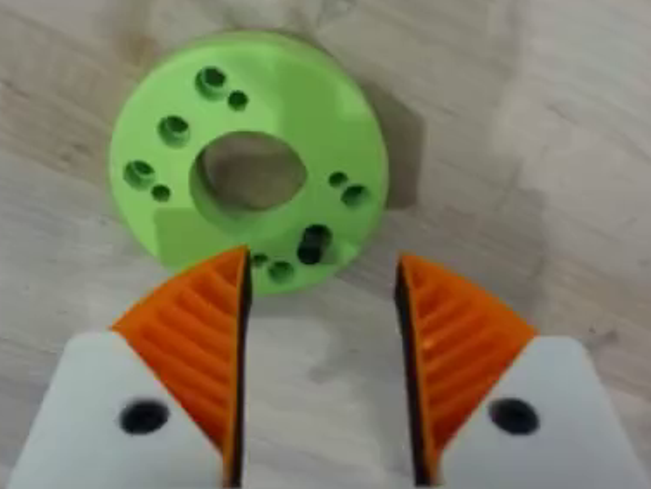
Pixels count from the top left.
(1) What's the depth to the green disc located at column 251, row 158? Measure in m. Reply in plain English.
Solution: Estimated at 0.213m.
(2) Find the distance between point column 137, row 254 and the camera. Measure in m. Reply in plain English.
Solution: 0.233m, roughly.
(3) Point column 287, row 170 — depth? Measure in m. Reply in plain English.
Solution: It's about 0.216m away.
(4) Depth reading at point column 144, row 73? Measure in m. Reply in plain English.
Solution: The depth is 0.199m.
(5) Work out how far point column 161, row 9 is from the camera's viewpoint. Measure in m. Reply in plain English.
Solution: About 0.189m from the camera.
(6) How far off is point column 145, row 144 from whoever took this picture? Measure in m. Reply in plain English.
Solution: Depth: 0.191m.
